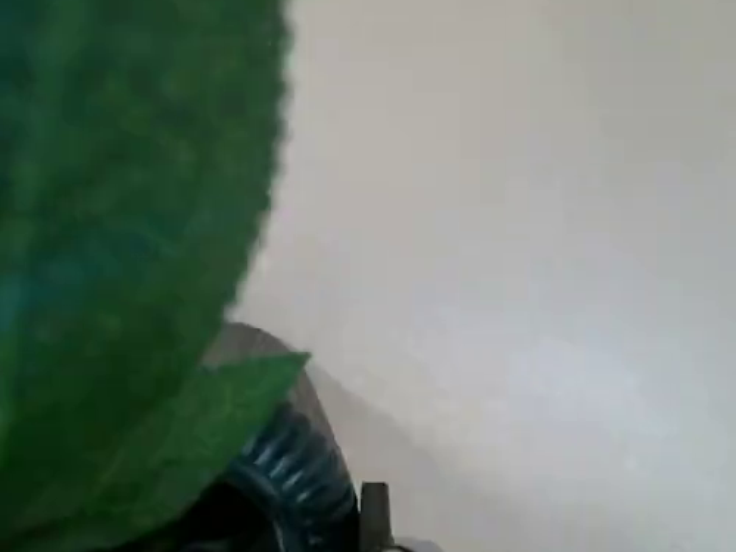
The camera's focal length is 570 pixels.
The large green leaf seen at (58, 246) and the spot at pixel (461, 237): which one is nearer to the camera?
Answer: large green leaf seen at (58, 246)
The spot at pixel (53, 540) is how far from the camera? Report lengths in mm. Just the number.
Answer: 134
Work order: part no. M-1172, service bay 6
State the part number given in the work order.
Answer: M-1172
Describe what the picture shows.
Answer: A close-up of foliage fills the left side, with a dark ribbed object partly hidden beneath it and a plain pale surface behind.
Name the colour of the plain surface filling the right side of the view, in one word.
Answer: Grey
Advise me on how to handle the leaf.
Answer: Hold it gently near its base so that it doesn't tear or crease.
